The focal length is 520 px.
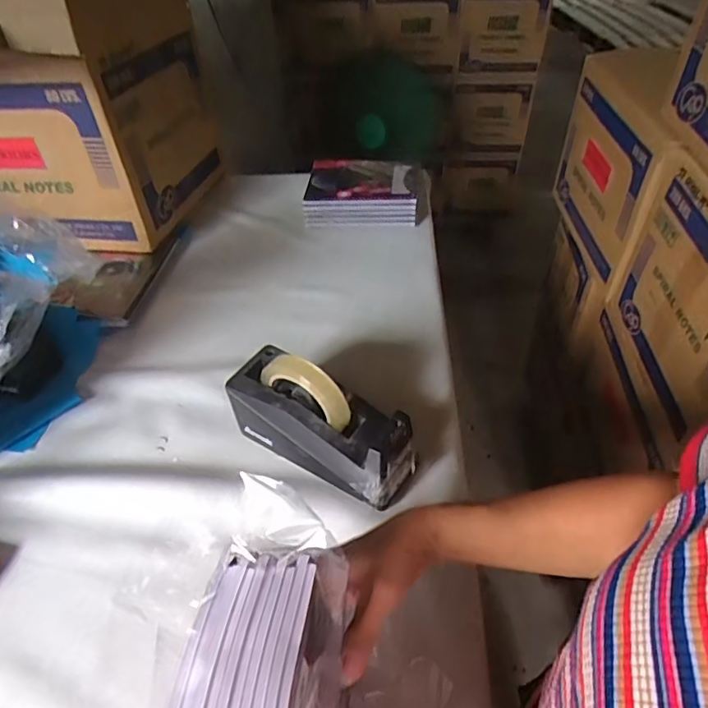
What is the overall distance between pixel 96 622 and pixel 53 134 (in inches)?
25.85

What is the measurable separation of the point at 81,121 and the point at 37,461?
0.467m

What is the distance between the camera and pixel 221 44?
1381 millimetres

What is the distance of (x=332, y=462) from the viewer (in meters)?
0.534

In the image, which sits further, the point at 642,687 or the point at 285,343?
the point at 285,343

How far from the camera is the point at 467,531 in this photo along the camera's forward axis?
380 millimetres

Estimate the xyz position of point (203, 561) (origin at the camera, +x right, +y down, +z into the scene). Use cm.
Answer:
(-14.7, 20.2, 51.2)

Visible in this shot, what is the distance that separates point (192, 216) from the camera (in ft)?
3.046

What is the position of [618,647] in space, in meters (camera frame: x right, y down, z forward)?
(0.114, 0.126, 0.225)

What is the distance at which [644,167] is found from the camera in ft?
2.657

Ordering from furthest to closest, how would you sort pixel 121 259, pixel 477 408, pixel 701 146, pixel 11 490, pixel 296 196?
pixel 477 408, pixel 296 196, pixel 121 259, pixel 701 146, pixel 11 490

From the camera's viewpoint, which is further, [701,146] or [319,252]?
[319,252]

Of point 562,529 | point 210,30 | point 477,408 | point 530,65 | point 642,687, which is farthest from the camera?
point 530,65

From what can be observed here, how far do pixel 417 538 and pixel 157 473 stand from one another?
346 mm

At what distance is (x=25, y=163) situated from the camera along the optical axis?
0.798m

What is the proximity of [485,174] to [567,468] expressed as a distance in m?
1.428

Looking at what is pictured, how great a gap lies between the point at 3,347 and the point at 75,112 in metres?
0.369

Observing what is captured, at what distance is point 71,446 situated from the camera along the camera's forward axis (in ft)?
2.051

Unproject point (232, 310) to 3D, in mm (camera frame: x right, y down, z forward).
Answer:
(-183, -65, 791)

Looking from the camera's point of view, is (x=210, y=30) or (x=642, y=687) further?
(x=210, y=30)

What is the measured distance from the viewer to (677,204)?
0.717m

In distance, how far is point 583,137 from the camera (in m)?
1.032

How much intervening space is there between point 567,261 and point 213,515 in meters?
0.949
